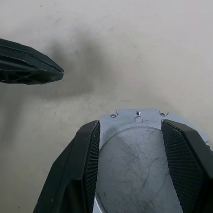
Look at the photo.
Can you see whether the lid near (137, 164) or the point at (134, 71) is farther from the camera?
The point at (134, 71)
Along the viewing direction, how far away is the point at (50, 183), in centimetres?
6.1 centimetres
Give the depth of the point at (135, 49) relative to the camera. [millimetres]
184 millimetres
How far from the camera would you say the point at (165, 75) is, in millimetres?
161 millimetres
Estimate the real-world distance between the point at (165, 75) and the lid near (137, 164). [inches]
3.9 inches
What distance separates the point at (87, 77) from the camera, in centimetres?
17.1 centimetres
